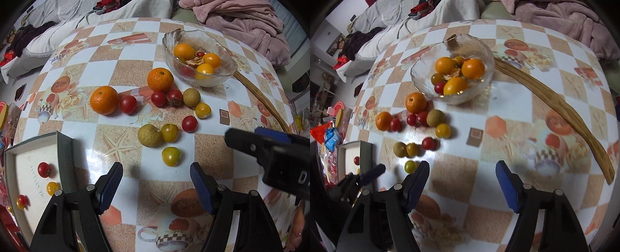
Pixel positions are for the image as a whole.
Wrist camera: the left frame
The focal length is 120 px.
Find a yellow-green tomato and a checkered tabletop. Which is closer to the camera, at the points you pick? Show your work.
Yellow-green tomato: pixel (171, 156), depth ≈ 12.6 cm
Checkered tabletop: pixel (108, 50), depth ≈ 19.3 cm
Depths: 12.6 < 19.3
Closer to the camera: yellow-green tomato
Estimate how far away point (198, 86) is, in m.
0.18
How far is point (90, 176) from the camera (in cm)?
13.0
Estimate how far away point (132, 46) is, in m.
0.20
